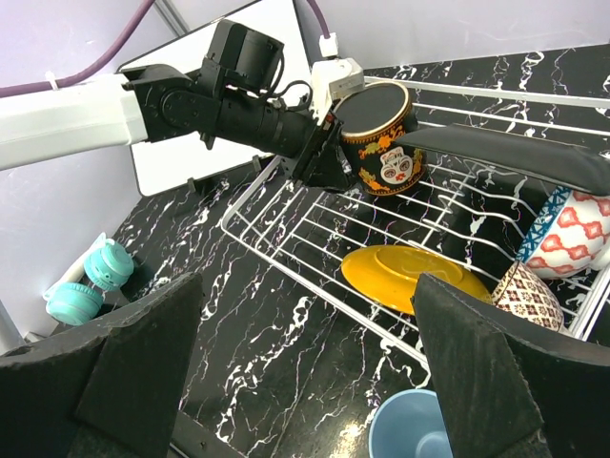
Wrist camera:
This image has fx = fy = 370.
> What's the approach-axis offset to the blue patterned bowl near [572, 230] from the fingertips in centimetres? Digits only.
10.7
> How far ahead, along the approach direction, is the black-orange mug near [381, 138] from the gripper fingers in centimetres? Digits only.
28.3
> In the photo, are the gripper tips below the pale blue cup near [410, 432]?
no
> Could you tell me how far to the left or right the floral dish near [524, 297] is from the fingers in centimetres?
right by 16.3
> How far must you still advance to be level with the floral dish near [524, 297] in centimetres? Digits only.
5.9
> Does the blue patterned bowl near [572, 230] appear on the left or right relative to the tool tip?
right
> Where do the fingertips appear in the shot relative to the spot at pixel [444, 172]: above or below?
below
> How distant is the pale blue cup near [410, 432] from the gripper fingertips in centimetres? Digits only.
24.4
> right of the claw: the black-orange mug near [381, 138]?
yes
